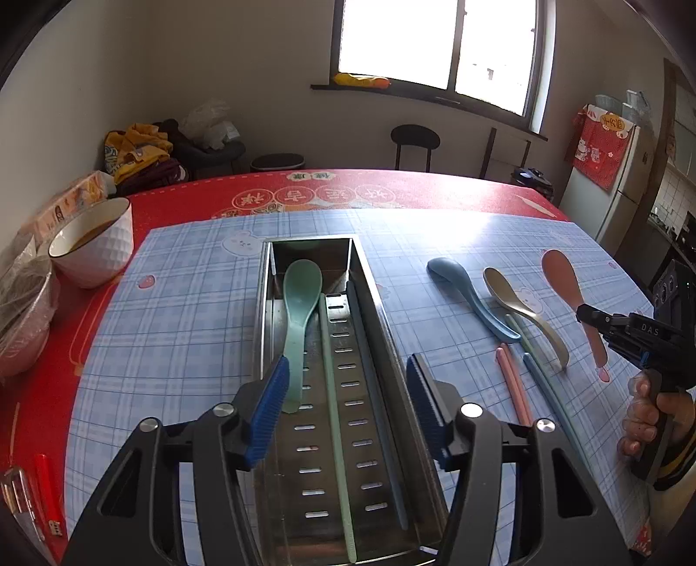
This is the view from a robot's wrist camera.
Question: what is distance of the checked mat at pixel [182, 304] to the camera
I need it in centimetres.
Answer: Roughly 23.8 cm.

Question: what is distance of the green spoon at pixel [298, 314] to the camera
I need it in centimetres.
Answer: Roughly 22.5 cm.

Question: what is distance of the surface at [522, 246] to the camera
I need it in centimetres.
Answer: Roughly 38.0 cm.

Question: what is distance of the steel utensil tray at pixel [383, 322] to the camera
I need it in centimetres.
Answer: Roughly 19.2 cm.

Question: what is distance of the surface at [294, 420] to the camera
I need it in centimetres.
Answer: Roughly 16.9 cm.

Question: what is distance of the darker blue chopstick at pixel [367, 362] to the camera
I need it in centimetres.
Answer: Roughly 20.8 cm.

